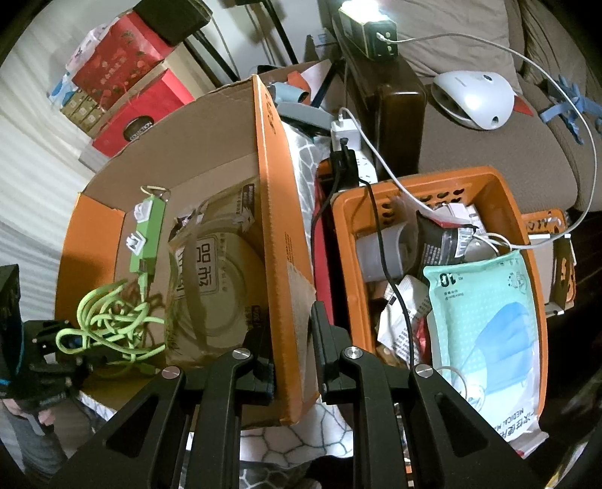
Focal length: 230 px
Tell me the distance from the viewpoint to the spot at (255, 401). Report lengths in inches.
About 2.6 inches
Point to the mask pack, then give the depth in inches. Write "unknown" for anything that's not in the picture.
(485, 312), 6.5 inches
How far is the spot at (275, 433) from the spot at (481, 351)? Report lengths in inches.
About 7.9 inches
